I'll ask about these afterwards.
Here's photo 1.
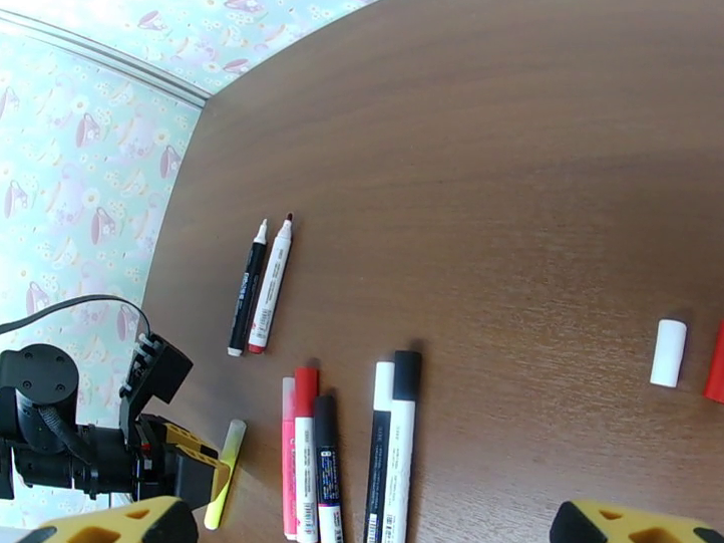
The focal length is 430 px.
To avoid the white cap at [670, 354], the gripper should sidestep left.
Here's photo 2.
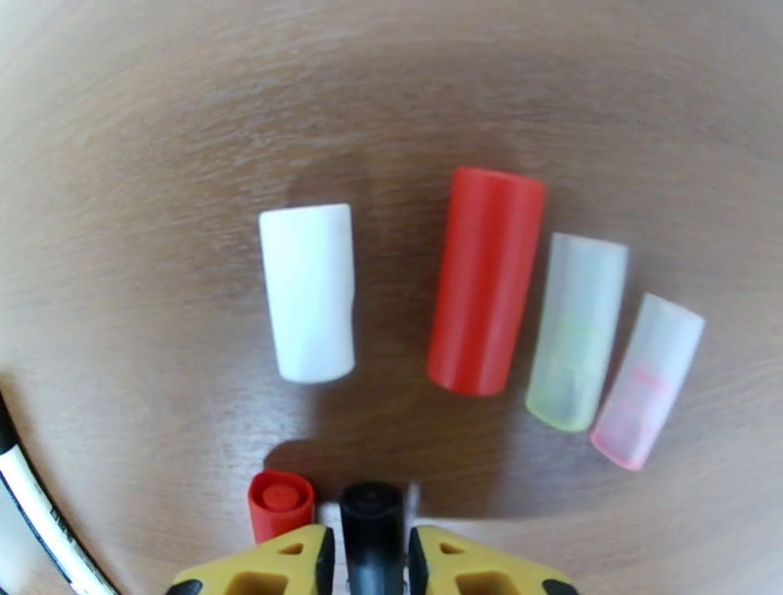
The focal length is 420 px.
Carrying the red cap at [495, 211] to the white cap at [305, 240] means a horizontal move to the left in the frame.
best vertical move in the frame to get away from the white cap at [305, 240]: down
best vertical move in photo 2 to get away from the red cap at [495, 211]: down
